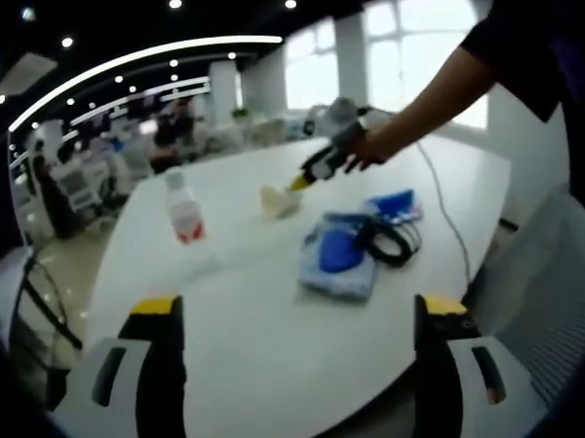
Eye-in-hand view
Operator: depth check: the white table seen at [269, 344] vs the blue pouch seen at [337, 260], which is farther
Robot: the blue pouch
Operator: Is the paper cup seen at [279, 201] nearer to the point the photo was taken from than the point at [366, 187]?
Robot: yes
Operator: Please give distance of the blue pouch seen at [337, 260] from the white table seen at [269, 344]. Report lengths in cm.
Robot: 17.1 cm
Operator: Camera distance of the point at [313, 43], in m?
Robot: 2.991 m
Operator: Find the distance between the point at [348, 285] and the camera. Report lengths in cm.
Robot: 27.7 cm
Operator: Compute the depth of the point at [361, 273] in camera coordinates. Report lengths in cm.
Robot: 30.5 cm
